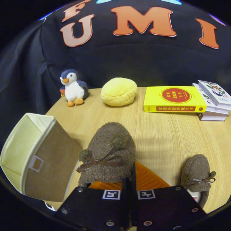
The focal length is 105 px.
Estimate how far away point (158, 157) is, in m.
0.29
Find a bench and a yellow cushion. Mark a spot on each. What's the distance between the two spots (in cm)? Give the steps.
Bench: at (165, 134), depth ~ 34.2 cm
Yellow cushion: at (118, 91), depth ~ 41.9 cm
Gap in the image plane ~ 25.4 cm
Depth gap = 41.9 - 34.2 = 7.7 cm
Distance = sqrt(gap in the image plane**2 + depth gap**2) = sqrt(25.4**2 + 7.7**2) = 26.5 cm
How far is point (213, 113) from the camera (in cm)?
34.0
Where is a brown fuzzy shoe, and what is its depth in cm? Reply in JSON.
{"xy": [107, 154], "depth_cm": 11.9}
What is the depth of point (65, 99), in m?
0.60
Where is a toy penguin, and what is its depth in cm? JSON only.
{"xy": [73, 87], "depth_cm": 47.5}
